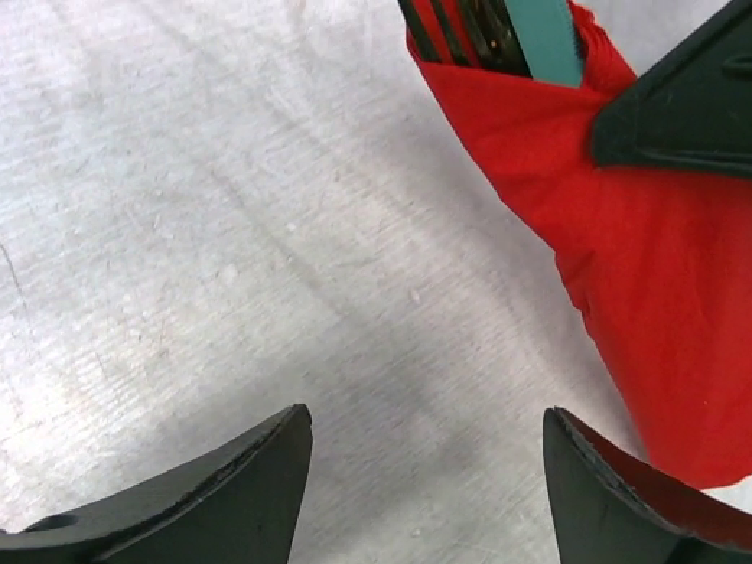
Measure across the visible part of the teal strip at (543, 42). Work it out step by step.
Actual span ≈ 1.4 cm
Endpoints: (521, 49), (575, 34)
Span in pixels = sqrt((575 - 521)^2 + (49 - 34)^2) = 56 px
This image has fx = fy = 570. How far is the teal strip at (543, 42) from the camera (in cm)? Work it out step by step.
Depth = focal length * actual span / span in pixels = 570 * 1.4 / 56 = 14.2 cm
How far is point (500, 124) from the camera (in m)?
0.15
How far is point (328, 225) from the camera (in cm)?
20.1
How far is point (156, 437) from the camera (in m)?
0.17
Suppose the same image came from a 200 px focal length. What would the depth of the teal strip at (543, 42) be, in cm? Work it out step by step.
Depth = focal length * actual span / span in pixels = 200 * 1.4 / 56 = 5.0 cm
